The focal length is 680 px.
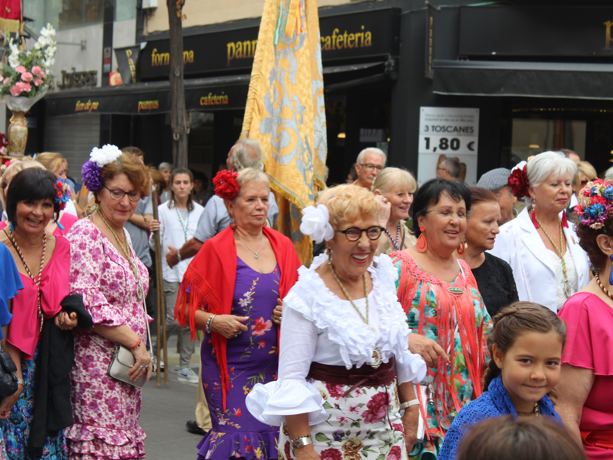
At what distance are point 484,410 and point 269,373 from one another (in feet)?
6.15

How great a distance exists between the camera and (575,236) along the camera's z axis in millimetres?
4621

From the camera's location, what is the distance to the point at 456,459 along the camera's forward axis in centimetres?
147

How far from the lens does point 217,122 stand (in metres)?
14.6

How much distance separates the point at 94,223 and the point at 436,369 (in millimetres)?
2055

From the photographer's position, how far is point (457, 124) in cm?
1038

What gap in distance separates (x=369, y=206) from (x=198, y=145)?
12.7 metres

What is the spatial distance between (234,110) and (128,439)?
11.1 meters

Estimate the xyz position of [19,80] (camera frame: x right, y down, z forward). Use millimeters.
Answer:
(-3971, -2069, 9412)

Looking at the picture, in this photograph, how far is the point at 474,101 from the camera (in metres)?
10.4

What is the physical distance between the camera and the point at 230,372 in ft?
12.9

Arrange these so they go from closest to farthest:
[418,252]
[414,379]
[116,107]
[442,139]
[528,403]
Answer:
[528,403] → [414,379] → [418,252] → [442,139] → [116,107]

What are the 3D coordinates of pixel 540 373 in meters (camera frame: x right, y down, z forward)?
(0.81, 0.50, 2.36)

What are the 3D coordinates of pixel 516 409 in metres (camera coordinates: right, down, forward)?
(0.75, 0.64, 2.43)

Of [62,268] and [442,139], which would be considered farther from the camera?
[442,139]

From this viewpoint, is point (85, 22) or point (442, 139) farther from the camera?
point (85, 22)

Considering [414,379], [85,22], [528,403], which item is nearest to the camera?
[528,403]

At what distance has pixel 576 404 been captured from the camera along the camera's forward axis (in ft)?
8.76

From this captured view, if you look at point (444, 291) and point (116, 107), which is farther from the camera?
point (116, 107)

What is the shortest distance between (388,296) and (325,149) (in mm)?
2949

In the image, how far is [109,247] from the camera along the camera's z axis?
382 centimetres

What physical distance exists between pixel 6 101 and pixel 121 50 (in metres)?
6.72

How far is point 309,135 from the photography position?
5418 mm
